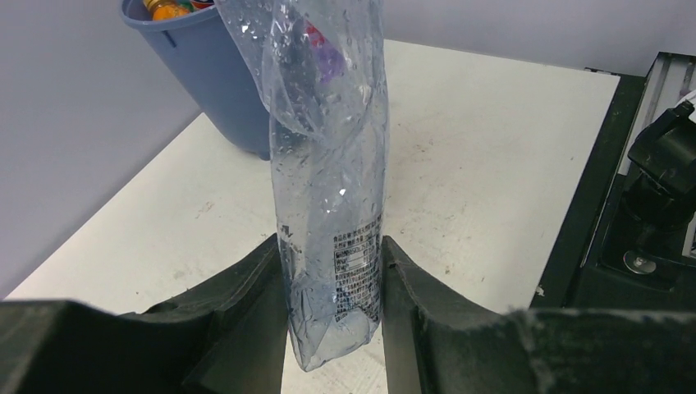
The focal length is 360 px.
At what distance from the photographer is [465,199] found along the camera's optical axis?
500mm

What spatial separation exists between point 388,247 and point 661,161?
36.2 cm

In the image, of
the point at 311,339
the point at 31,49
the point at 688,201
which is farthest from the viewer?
the point at 31,49

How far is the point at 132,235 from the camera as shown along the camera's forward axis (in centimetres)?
60.4

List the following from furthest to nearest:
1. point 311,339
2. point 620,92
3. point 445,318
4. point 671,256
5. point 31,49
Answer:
point 620,92 > point 31,49 > point 671,256 > point 311,339 > point 445,318

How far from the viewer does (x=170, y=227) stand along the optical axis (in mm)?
594

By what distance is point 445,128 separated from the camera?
0.583 m

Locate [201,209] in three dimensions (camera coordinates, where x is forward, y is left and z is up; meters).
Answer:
(0.601, 0.245, -0.014)

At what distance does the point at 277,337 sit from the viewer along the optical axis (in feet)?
0.361

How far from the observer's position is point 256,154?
2.076ft

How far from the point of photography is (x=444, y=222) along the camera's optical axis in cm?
48.7

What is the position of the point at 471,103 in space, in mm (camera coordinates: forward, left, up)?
(603, -214, 168)

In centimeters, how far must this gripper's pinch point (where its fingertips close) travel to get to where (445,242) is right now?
35.1

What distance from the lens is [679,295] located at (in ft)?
1.219

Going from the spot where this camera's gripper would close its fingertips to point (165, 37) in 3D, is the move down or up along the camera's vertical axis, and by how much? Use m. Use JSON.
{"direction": "up", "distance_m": 0.214}

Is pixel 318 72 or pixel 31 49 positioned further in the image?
pixel 31 49

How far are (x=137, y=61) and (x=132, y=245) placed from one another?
0.326 m

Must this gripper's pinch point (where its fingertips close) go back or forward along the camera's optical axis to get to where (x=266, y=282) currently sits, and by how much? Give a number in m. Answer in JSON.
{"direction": "back", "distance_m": 0.055}

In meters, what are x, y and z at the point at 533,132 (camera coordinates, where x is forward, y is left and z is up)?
(0.539, -0.287, 0.105)

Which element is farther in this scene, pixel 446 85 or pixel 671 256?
pixel 446 85

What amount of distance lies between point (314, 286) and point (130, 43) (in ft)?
2.260

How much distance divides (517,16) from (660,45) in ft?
0.721

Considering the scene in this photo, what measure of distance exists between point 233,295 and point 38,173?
0.679 meters

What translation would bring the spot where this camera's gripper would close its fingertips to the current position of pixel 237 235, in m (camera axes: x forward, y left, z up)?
(0.403, 0.163, -0.037)

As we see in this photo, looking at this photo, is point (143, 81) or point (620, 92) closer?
point (620, 92)

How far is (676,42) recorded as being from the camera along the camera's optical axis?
53.6 centimetres

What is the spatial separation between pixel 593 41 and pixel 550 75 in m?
0.091
